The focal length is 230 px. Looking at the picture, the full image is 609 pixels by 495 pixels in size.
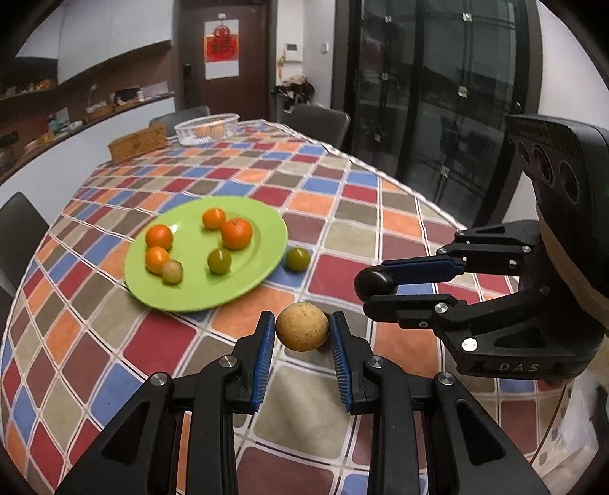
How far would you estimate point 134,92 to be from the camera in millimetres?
1191

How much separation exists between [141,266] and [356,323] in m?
0.26

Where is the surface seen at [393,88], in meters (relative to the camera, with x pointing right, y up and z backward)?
(0.627, 1.159, -1.198)

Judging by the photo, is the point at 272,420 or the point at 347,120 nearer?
the point at 272,420

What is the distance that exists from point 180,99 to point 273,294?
224.5cm

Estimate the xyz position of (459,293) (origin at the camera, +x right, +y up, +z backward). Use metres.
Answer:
(0.199, -0.044, -0.246)

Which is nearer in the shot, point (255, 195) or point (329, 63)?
point (255, 195)

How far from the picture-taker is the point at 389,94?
4.117ft

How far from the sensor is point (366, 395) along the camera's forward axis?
0.225ft

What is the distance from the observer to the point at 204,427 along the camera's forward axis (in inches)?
1.97

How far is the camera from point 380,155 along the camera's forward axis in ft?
5.27

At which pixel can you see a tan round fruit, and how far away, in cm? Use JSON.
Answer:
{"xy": [301, 326], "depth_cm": 11.7}

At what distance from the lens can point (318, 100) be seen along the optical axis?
1789 mm

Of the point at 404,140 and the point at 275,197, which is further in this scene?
the point at 404,140

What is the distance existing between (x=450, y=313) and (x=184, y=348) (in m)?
0.21

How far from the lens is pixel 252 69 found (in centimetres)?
175.3

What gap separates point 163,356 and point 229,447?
17.3 centimetres

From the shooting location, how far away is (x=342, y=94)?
5.108 feet
